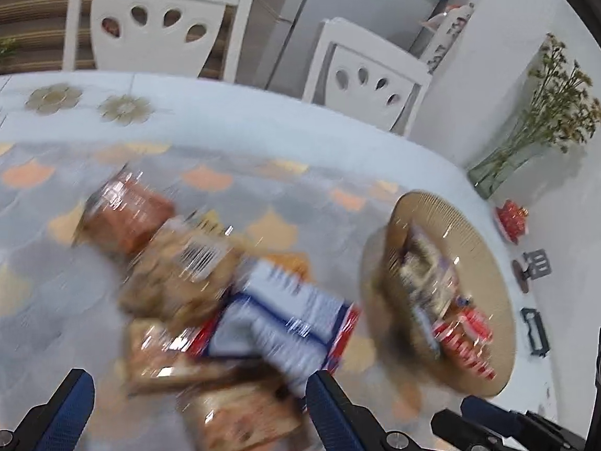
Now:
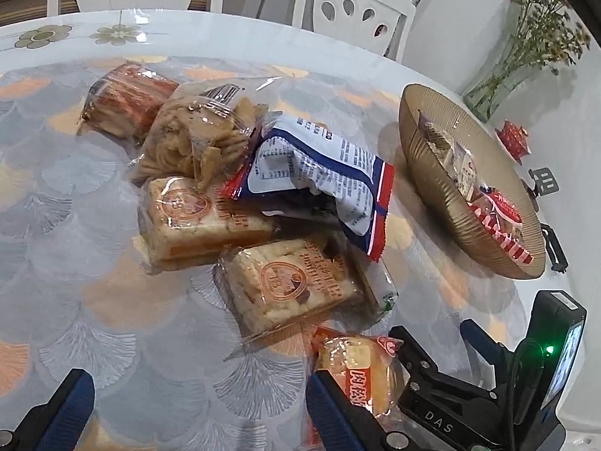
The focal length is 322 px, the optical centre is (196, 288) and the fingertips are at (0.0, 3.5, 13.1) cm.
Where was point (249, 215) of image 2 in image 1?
[211, 364]
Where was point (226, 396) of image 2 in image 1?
out of view
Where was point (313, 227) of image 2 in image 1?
[267, 375]
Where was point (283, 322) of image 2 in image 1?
out of view
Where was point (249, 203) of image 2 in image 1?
[211, 358]
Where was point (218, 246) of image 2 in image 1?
[184, 385]
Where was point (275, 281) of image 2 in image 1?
[223, 423]
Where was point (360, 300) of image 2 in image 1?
[298, 432]
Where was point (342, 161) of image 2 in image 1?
[303, 319]
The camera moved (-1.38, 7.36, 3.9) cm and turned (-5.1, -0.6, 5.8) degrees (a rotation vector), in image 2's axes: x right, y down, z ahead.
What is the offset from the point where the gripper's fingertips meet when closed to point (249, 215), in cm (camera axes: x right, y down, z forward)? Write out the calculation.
Same point in image 1: (211, 364)
Lens distortion: small
Corrected for the turn = (211, 364) rotated by (5.1, 0.6, -5.8) degrees = (220, 332)
Disparity in y = 332 - 215 = 117 px
Pixels from centre = 332 - 288 = 44 px
Depth = (focal length × move down - pixels from centre × move ahead) / disparity = (322 × 7.36 - 44 × 3.9) / 117 = (2369.92 - 171.6) / 117 = 2198.32 / 117 = 18.8 cm
Right of the camera ≈ 3.2 cm
Down from the camera ≈ -4.4 cm
Offset = (right, down, depth) - fingertips = (3.2, -4.4, 18.8) - (0.0, 3.5, 13.1) = (3.2, -7.9, 5.7) cm
Between the fingers? no
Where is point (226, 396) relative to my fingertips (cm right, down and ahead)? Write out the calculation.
Same point in image 1: out of view, so can't triangulate
Depth ≈ 17.4 cm
Right of the camera ≈ 1.7 cm
Down from the camera ≈ 6.0 cm
Offset = (right, down, depth) - fingertips = (1.7, 6.0, 17.4) - (0.0, 3.5, 13.1) = (1.7, 2.5, 4.3) cm
Between the fingers? no
